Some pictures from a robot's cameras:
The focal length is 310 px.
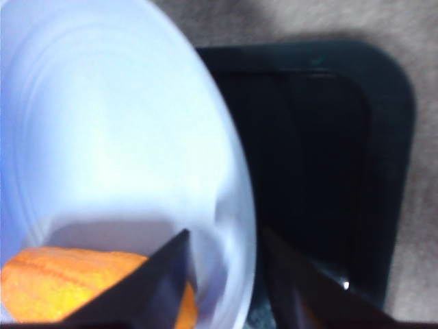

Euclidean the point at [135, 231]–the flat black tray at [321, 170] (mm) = 89
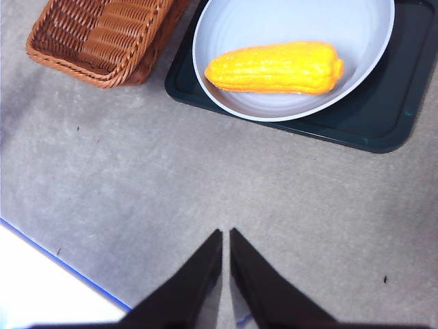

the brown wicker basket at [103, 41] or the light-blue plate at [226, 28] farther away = brown wicker basket
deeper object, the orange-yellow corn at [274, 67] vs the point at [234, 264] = orange-yellow corn at [274, 67]
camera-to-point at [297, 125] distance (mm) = 303
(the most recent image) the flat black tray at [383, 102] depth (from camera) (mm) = 281
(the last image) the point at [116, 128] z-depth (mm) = 395
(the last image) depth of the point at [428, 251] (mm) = 241
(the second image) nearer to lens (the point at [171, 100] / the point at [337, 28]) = point at [337, 28]
